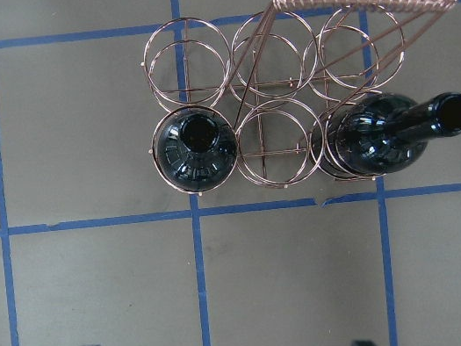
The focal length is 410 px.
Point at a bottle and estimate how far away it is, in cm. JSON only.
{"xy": [381, 135], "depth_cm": 34.0}
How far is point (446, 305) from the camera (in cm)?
51.8
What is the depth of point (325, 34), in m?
0.51
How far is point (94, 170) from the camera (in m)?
0.52
